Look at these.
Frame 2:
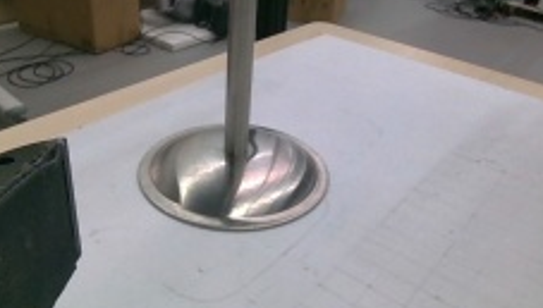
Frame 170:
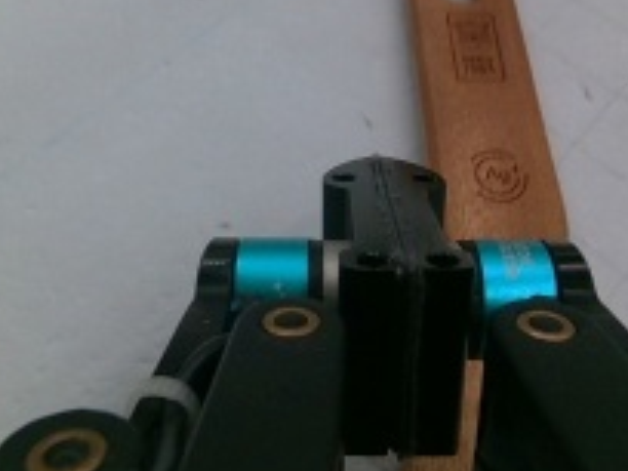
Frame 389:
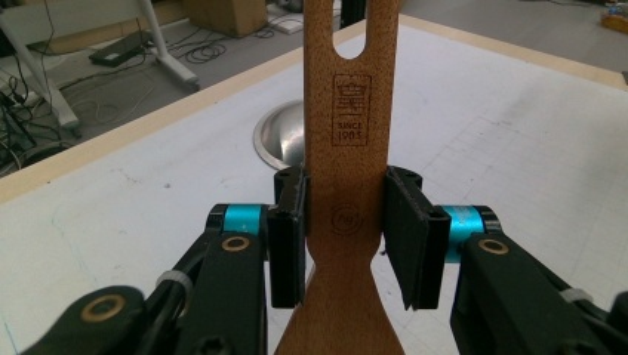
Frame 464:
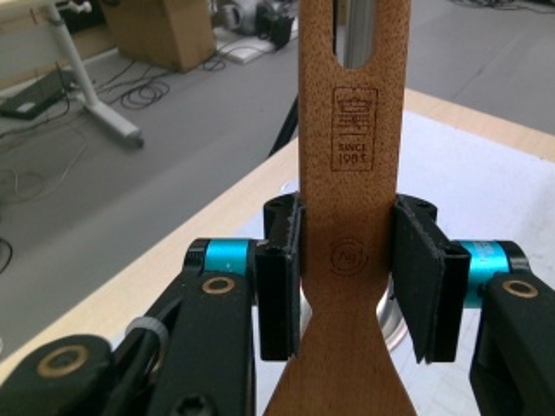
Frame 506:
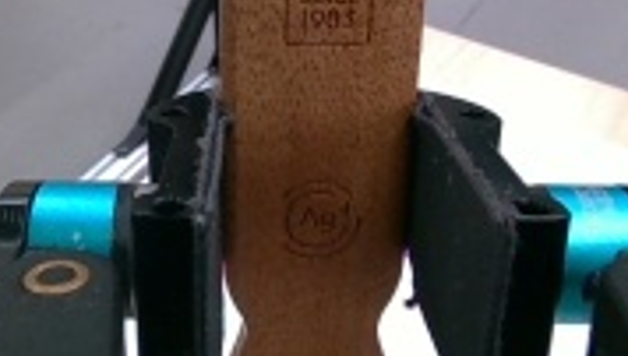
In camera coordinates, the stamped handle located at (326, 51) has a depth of 9.2 cm.
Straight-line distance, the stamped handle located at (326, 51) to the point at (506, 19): 191.7 cm.
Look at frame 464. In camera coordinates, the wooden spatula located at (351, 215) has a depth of 9.3 cm.
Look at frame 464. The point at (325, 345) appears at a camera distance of 9.5 cm.
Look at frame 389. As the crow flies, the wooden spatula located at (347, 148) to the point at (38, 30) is 193.2 cm.
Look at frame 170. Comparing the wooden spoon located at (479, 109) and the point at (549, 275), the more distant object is the wooden spoon located at (479, 109).
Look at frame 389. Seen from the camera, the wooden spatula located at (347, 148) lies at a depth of 8.6 cm.
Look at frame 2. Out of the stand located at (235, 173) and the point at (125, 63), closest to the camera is the stand located at (235, 173).
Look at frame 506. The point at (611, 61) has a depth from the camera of 179.5 cm.
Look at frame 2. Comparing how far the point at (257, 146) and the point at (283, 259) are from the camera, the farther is the point at (257, 146).
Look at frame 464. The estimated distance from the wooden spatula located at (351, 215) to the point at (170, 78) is 222.8 cm.
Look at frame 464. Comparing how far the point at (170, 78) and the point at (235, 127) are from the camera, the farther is the point at (170, 78).
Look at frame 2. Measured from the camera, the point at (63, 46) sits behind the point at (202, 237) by 198.8 cm.
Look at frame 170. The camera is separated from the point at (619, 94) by 15.1 cm.
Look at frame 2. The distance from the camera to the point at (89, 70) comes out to 211.3 cm.
